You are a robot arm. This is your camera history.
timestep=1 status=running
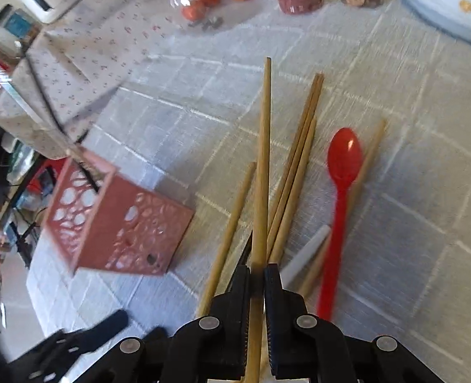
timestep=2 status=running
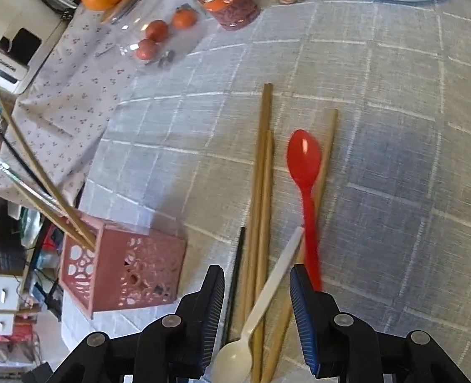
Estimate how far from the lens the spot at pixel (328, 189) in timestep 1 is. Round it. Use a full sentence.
The z-distance from the camera to the spot at pixel (328, 189) in timestep 1 is 19 cm.
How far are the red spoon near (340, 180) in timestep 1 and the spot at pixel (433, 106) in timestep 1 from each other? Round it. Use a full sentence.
From the red spoon near (340, 180) in timestep 1 to the spot at pixel (433, 106) in timestep 1 it is 12 cm.
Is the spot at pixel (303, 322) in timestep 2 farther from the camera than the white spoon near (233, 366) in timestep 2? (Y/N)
N
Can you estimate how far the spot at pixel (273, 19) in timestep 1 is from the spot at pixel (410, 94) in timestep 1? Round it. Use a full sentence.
The spot at pixel (410, 94) in timestep 1 and the spot at pixel (273, 19) in timestep 1 sit about 20 cm from each other.
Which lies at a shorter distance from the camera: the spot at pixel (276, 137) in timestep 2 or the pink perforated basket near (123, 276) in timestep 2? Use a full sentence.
Of the two, the spot at pixel (276, 137) in timestep 2 and the pink perforated basket near (123, 276) in timestep 2, the one nearest the camera is the pink perforated basket near (123, 276) in timestep 2.
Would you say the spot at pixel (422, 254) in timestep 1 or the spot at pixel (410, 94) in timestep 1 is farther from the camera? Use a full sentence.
Of the spot at pixel (422, 254) in timestep 1 and the spot at pixel (410, 94) in timestep 1, the more remote from the camera is the spot at pixel (410, 94) in timestep 1.
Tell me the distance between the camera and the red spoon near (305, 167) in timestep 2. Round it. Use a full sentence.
The red spoon near (305, 167) in timestep 2 has a depth from the camera of 19 cm.
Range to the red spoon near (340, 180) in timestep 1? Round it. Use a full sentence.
The distance between the lens and the red spoon near (340, 180) in timestep 1 is 18 cm.
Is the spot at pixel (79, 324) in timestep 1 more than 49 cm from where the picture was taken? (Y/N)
N
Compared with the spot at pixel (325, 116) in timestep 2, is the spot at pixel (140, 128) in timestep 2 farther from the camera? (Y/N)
Y
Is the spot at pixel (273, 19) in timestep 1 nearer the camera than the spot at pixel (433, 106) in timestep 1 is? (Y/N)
N
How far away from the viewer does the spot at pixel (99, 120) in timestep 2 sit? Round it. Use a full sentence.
Looking through the camera, the spot at pixel (99, 120) in timestep 2 is about 57 cm away.
